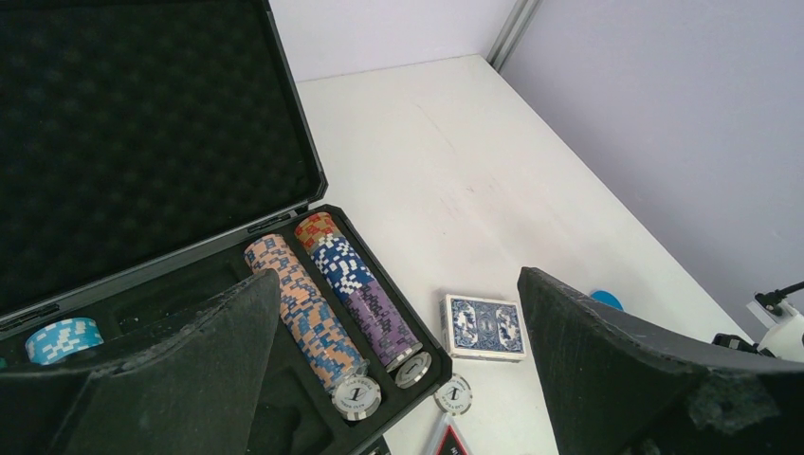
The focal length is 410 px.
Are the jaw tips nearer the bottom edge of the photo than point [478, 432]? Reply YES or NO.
NO.
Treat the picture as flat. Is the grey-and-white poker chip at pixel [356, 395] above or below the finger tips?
In the picture, the grey-and-white poker chip at pixel [356, 395] is below the finger tips.
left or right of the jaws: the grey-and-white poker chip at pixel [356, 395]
For the grey-and-white poker chip at pixel [356, 395], it's left.
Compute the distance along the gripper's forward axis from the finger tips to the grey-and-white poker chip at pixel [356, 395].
Close to 1.0 inches.
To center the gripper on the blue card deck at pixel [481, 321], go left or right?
Right, I think.
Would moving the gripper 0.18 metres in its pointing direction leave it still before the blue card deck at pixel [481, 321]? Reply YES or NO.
NO.
